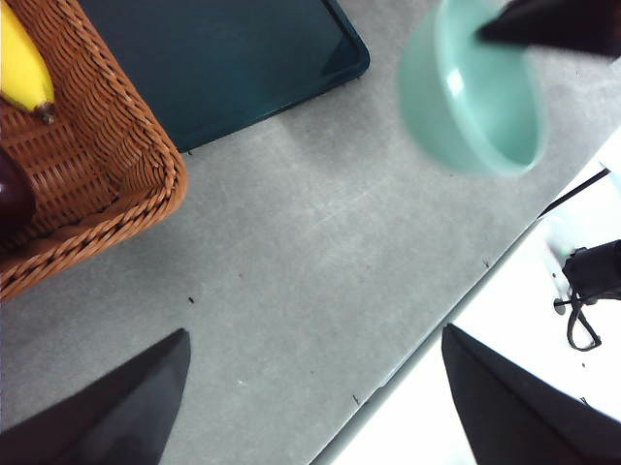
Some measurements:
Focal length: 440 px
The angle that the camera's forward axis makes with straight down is 32 deg.
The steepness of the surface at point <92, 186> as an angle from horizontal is 4 deg.
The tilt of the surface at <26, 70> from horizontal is 7 deg.
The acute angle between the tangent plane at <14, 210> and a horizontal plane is 56 deg.
